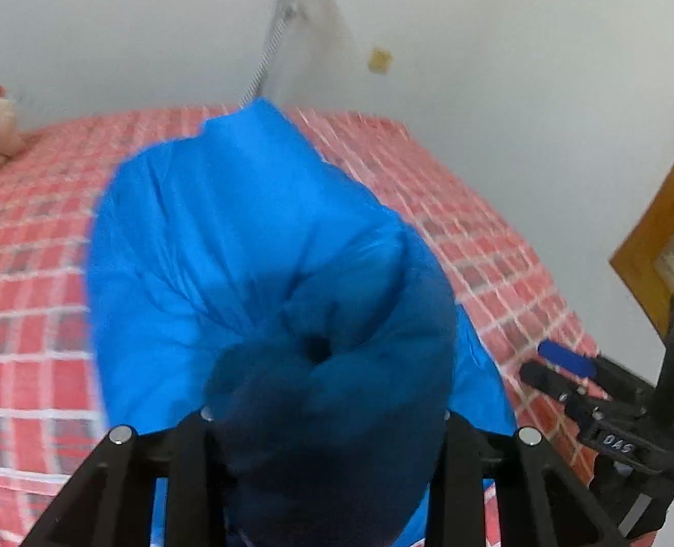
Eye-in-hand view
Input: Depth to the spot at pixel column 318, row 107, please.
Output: 1097 mm.
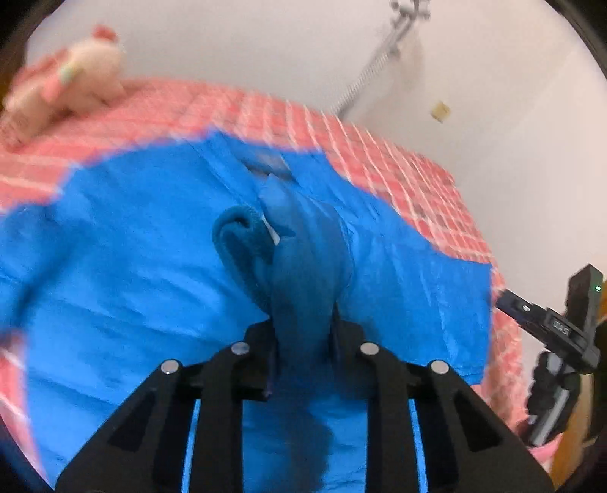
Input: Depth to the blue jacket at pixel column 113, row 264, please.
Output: 136 mm.
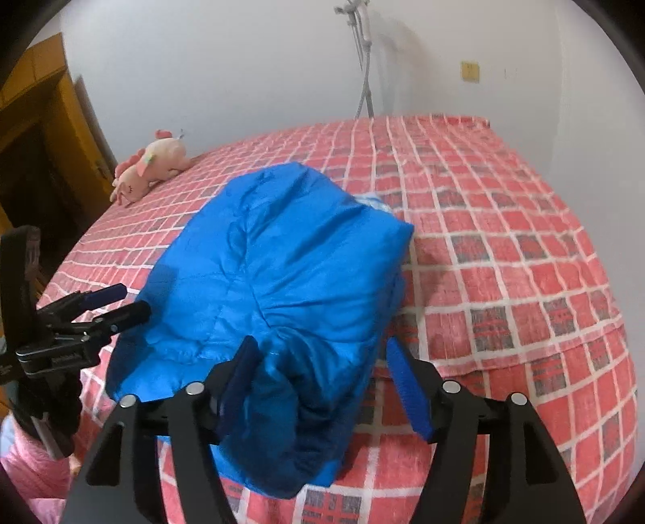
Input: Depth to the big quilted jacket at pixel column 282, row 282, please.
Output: 146 mm.
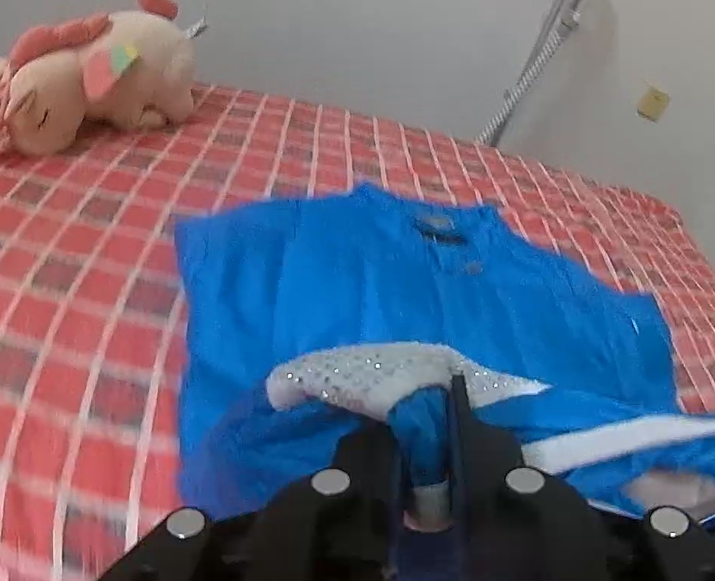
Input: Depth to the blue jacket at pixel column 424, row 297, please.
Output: 378 mm.
